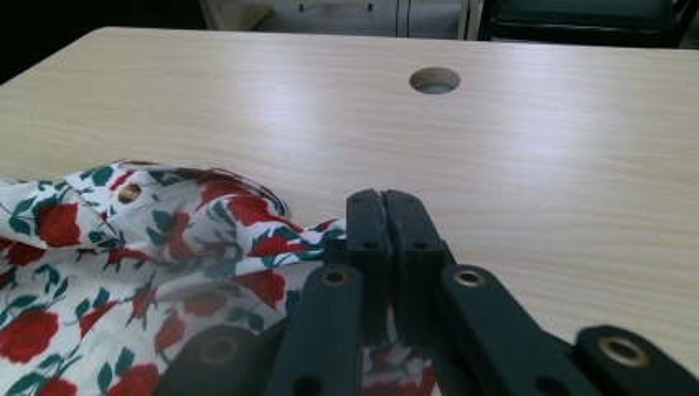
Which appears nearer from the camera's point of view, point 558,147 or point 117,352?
point 117,352

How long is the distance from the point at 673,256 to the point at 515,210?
0.287ft

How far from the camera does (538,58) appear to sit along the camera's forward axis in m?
0.359

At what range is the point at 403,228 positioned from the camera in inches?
3.42

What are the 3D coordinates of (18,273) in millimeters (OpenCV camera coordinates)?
(-229, 53, 248)

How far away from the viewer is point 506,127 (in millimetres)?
296

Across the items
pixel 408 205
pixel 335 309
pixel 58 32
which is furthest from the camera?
pixel 58 32

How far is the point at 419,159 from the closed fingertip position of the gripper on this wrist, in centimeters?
18.2

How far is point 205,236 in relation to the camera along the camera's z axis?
183mm

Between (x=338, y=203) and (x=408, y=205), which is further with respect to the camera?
(x=338, y=203)

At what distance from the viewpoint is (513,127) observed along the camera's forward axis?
29.5 cm

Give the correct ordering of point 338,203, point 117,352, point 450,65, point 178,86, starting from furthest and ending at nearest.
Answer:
point 178,86, point 450,65, point 338,203, point 117,352

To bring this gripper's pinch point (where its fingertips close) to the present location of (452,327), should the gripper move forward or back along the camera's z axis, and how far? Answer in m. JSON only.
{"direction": "back", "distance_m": 0.048}

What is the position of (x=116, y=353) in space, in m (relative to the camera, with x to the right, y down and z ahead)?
(-0.133, 0.090, 0.203)

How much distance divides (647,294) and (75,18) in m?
1.354

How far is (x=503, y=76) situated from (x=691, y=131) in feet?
0.488

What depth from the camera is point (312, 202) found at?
268mm

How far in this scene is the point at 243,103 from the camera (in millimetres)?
370

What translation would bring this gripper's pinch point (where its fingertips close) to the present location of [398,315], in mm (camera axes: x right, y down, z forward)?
(2, 20, -32)

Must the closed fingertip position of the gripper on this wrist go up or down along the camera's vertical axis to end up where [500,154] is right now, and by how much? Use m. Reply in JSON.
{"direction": "up", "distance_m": 0.040}

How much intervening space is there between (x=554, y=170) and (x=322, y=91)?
0.737ft

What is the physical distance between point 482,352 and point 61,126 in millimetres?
478

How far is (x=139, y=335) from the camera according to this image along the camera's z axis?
0.209m

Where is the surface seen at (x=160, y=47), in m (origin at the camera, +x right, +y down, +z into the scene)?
(-0.260, -0.207, 0.491)

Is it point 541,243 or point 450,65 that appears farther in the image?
point 450,65

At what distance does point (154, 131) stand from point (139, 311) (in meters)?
0.204

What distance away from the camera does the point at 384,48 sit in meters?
0.409
